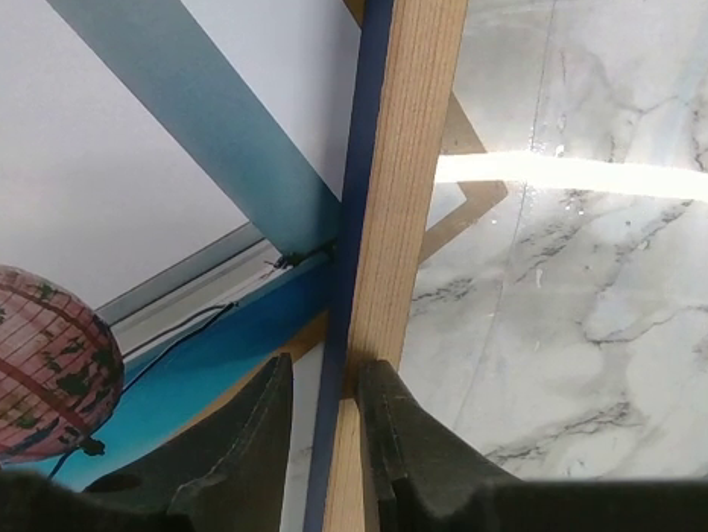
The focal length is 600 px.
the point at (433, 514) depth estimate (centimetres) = 4
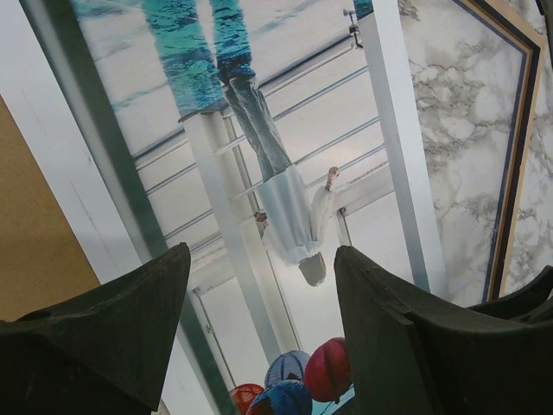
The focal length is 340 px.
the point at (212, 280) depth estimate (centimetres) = 25
